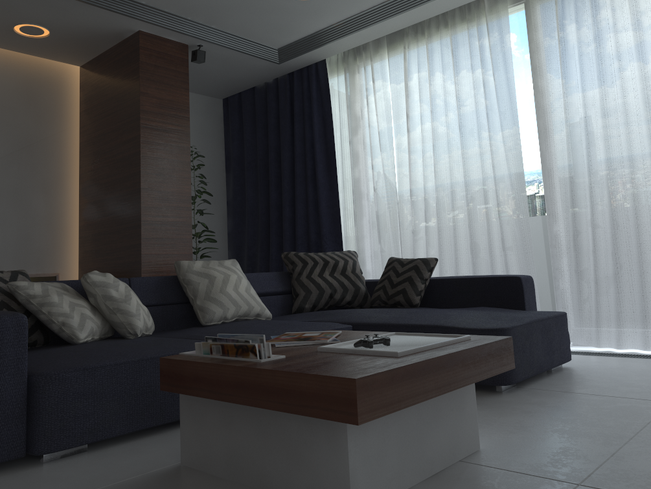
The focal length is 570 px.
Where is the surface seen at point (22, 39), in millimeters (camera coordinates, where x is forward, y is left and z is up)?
(4453, 2425, 1636)

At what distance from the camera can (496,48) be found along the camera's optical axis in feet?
13.8

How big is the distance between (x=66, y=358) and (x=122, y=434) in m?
0.35

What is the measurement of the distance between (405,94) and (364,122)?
50 cm

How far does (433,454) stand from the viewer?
168 cm

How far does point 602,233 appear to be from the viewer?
12.1 ft

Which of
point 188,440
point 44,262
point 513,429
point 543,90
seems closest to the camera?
point 188,440

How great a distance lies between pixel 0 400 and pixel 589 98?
3630 millimetres

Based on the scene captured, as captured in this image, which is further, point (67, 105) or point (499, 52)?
point (67, 105)

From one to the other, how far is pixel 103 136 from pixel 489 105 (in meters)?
3.14

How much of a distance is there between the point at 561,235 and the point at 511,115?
3.08 feet

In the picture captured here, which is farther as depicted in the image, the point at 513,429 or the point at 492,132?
the point at 492,132

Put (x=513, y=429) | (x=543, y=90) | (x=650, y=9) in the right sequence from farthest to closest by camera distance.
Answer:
1. (x=543, y=90)
2. (x=650, y=9)
3. (x=513, y=429)

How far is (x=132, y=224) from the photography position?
440 centimetres

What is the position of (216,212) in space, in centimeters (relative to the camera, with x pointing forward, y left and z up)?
(613, 117, 35)

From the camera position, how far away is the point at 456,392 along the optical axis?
179 centimetres

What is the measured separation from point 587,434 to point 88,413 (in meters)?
1.70

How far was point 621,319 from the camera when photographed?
3.58 metres

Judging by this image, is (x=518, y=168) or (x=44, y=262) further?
(x=44, y=262)

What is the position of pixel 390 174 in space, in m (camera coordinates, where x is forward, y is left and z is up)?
(4.86, -0.56, 0.60)

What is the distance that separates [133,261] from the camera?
4.38 metres

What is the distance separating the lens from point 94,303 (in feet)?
8.97

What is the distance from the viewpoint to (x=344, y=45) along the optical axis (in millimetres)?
4919
